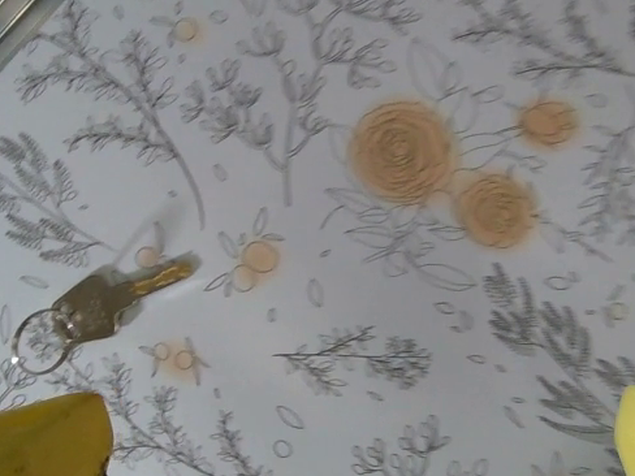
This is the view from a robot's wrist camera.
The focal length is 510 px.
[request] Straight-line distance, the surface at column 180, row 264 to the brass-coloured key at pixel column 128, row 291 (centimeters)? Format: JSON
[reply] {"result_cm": 2.1}
